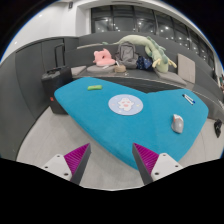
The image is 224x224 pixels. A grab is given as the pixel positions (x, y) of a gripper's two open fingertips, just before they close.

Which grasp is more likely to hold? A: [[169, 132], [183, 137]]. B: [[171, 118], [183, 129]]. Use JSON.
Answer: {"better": "B", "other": "misses"}

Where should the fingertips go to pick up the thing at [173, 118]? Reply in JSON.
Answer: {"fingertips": [[171, 120], [183, 127]]}

